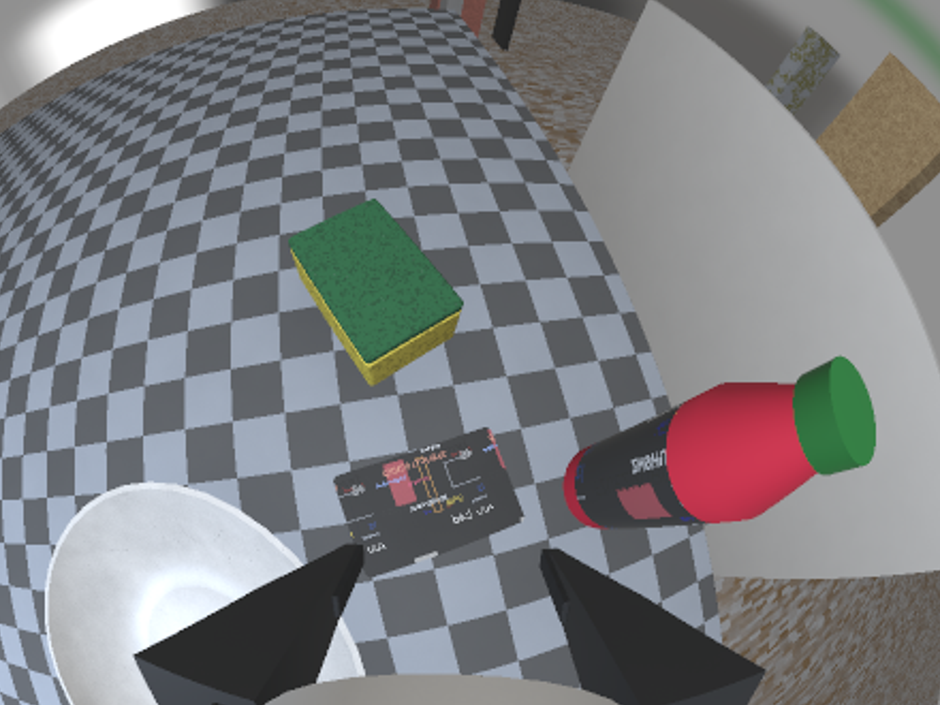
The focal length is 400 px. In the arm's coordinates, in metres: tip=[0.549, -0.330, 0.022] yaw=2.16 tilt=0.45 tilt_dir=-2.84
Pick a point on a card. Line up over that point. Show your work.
Card: at (428, 500)
Going straight down, the gripper lands at: (438, 548)
Error right in the image: about -0.007 m
Error up in the image: about 0.024 m
Image right, in the arm's axes = (cos(yaw), sin(yaw)) = (cos(2.16), sin(2.16)) = (-0.556, 0.831)
Image up, in the arm's axes = (-sin(yaw), cos(yaw)) = (-0.831, -0.556)
Move = error right * image right + error up * image up = -0.007 * (-0.556, 0.831) + 0.024 * (-0.831, -0.556) = (-0.016, -0.019) m
Goal = tip + move = (0.549, -0.330) + (-0.016, -0.019) = (0.533, -0.349) m
Distance to move = sqrt((-0.016)^2 + (-0.019)^2) = 0.025 m
Lined up already (within 0.02 m)? 0.025 >= 0.02, so no
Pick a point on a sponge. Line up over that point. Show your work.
Sponge: at (374, 289)
Going straight down, the gripper lands at: (438, 548)
Error right in the image: about -0.040 m
Error up in the image: about 0.119 m
Image right, in the arm's axes = (cos(yaw), sin(yaw)) = (cos(2.16), sin(2.16)) = (-0.556, 0.831)
Image up, in the arm's axes = (-sin(yaw), cos(yaw)) = (-0.831, -0.556)
Move = error right * image right + error up * image up = -0.040 * (-0.556, 0.831) + 0.119 * (-0.831, -0.556) = (-0.077, -0.099) m
Goal = tip + move = (0.549, -0.330) + (-0.077, -0.099) = (0.472, -0.429) m
Distance to move = sqrt((-0.077)^2 + (-0.099)^2) = 0.125 m
Lined up already (within 0.02 m)? 0.125 >= 0.02, so no
